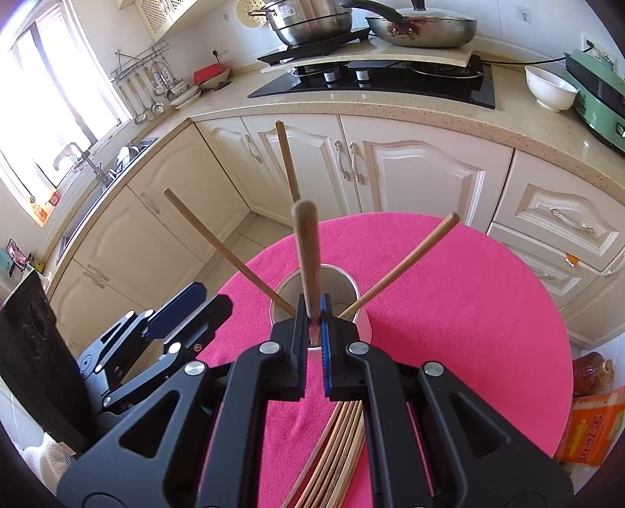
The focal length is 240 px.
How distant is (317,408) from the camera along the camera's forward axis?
0.742 feet

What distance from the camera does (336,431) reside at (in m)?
0.202

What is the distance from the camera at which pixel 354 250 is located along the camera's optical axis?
34.2 cm

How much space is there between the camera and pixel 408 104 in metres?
0.396

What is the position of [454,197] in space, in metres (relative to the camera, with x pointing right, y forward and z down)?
(0.335, 0.502, -0.104)

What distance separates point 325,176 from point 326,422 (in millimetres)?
681

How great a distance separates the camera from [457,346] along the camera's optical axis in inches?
8.71

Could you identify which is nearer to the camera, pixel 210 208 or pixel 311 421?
pixel 311 421

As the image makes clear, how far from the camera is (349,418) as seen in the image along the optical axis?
0.685ft

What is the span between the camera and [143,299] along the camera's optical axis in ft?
3.333

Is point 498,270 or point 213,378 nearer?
point 213,378

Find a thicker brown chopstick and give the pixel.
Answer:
(307, 258)

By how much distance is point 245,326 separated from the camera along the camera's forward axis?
0.316 metres

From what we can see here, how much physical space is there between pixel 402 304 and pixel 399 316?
0.051 feet

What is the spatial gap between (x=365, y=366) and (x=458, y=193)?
54.6 centimetres

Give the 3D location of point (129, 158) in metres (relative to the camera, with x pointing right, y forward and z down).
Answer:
(-0.896, 0.867, -0.396)

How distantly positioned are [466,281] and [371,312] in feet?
0.430
